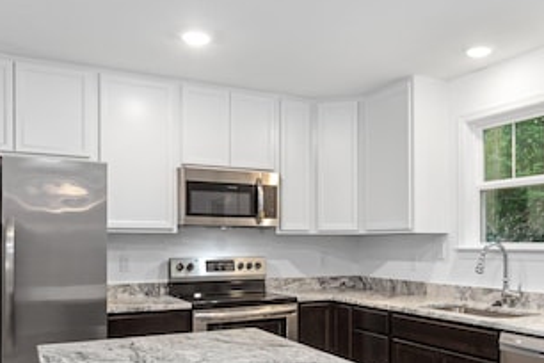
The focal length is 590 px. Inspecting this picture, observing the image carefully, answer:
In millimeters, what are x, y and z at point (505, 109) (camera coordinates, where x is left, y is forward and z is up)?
(-1456, 3554, 447)

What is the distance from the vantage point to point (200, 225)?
420 centimetres

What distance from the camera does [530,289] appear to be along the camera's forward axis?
328 cm

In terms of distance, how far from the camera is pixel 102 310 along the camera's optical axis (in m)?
3.40

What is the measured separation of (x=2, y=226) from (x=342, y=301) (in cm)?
214

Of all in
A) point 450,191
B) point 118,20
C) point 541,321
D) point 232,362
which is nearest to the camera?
point 232,362

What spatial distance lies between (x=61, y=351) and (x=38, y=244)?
4.26 ft

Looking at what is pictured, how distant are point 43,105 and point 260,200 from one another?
1515 millimetres

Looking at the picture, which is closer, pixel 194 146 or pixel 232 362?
pixel 232 362

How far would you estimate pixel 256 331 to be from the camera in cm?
256

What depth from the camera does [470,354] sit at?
9.46ft

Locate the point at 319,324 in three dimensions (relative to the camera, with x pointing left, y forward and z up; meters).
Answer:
(-0.34, 4.12, -1.03)

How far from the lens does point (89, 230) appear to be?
11.2ft

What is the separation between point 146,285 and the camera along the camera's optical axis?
4303 millimetres

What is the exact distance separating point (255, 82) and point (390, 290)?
189 centimetres

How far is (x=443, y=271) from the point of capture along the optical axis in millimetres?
3992

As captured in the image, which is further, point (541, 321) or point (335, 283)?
point (335, 283)

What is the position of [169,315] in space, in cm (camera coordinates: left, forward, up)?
(62, 366, -84)

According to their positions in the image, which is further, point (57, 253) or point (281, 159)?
point (281, 159)

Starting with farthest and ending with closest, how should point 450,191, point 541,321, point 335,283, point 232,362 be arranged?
1. point 335,283
2. point 450,191
3. point 541,321
4. point 232,362

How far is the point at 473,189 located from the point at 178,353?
8.35 ft

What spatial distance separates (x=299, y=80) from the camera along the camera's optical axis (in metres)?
4.26

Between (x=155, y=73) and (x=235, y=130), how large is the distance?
2.19ft
